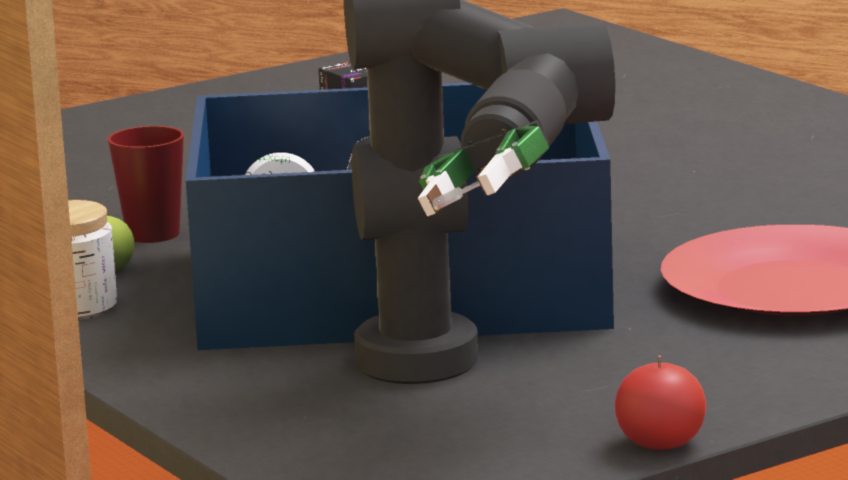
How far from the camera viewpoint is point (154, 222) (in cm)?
309.9

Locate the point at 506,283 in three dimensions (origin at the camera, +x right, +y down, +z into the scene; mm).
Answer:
(79, 41, 2780)

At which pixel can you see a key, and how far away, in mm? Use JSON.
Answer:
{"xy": [452, 196], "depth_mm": 2371}

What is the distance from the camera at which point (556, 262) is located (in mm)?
2775

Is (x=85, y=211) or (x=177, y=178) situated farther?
(x=177, y=178)

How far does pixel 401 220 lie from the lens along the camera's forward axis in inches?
104.08

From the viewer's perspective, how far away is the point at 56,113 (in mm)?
2055

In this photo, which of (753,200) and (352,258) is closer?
(352,258)

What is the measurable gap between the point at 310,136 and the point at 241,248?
0.982ft

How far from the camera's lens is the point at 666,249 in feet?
9.901

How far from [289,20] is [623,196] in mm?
2661

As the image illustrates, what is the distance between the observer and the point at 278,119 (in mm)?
3022

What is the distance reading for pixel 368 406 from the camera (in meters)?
2.632

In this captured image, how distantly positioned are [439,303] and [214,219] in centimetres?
23.4

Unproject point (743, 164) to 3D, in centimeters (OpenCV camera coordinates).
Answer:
(36.1, -8.5, 329.1)

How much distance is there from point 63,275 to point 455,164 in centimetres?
46.0

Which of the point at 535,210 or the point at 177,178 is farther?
the point at 177,178

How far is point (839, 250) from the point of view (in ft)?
9.706
